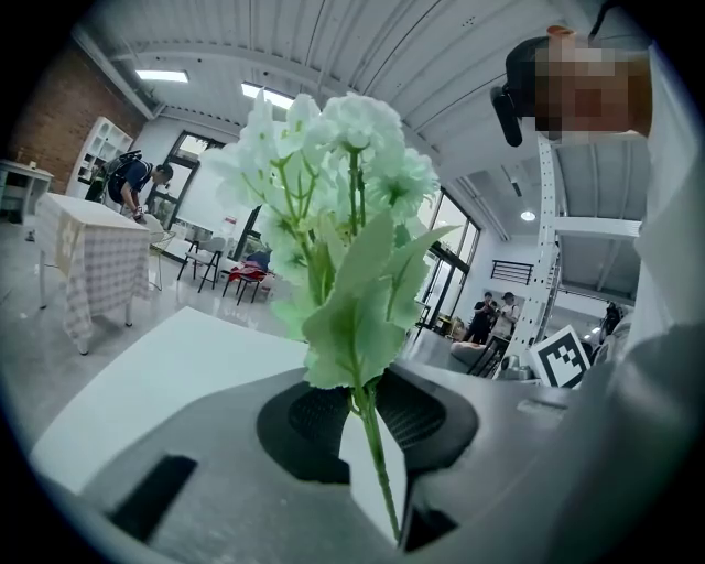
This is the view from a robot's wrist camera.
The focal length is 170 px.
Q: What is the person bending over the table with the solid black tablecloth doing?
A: The tablecloth is actually pale and checked.
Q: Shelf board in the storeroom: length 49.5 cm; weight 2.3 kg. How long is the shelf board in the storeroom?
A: The shelf board is 49.5 cm long.
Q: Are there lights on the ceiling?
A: Yes, several are on.
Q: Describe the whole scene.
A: A fisheye view shows pale artificial flowers with green leaves held up close in front of a grey device. Behind them is a bright room with a white ribbed ceiling, a brick wall, a cloth-covered table, chairs and large windows. A person with a blurred face is close by on the right, and a few other people are further back.
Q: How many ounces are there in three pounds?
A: There are 48 ounces in three pounds.
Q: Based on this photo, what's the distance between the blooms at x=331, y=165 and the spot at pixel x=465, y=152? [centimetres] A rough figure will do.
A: 235 cm
